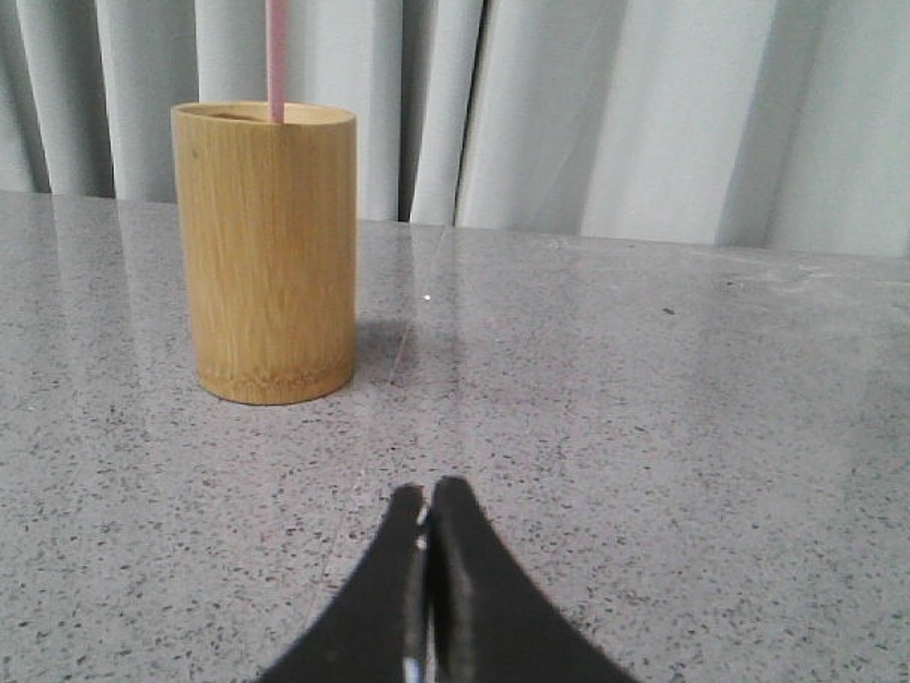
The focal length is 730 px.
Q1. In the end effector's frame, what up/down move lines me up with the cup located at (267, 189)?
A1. up by 2.1 centimeters

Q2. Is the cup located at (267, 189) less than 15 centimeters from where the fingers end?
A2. no

